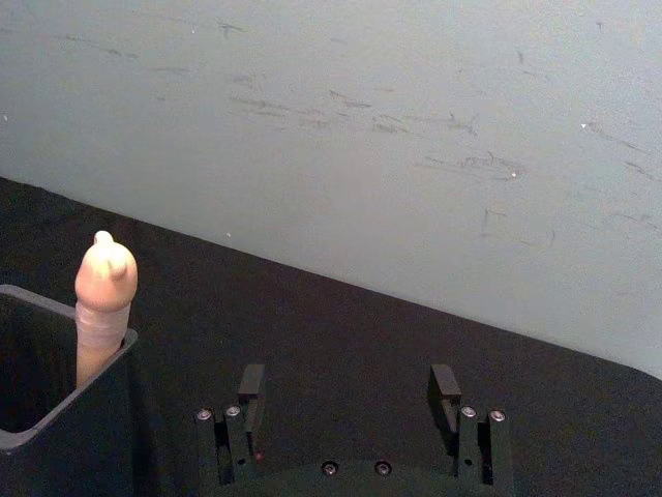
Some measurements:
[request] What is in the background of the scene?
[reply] There is a plain grey wall with scuff marks behind a black surface.
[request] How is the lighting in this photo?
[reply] The lighting is fairly dim, and the dark areas show little detail.
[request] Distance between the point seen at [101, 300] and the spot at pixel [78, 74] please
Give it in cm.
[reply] 40.1
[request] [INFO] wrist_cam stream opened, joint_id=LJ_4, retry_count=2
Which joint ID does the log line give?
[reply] The joint ID is LJ_4.
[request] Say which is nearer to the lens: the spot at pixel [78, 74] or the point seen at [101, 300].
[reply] point seen at [101, 300]
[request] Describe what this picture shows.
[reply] A black two-fingered gripper is open at the bottom of the view, with a dark open container at the left holding an upright peach-coloured object with a rounded top.
